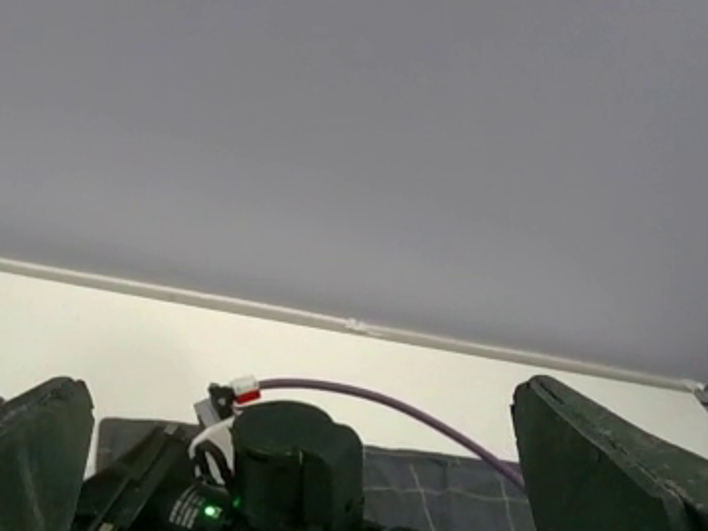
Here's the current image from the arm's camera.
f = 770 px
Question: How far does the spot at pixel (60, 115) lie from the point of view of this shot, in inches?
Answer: The camera is 26.8 in from the spot at pixel (60, 115).

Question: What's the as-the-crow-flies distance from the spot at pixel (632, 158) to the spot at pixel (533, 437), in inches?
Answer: It comes to 29.6 in.

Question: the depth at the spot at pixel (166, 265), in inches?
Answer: Estimated at 31.2 in.

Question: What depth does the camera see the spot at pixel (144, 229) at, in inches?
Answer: The spot at pixel (144, 229) sits about 30.1 in away.

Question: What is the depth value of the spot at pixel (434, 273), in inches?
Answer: Close to 34.2 in.

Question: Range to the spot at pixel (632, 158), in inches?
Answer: Estimated at 32.7 in.

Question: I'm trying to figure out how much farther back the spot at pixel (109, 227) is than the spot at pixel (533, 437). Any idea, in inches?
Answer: It's 24.2 in farther away.

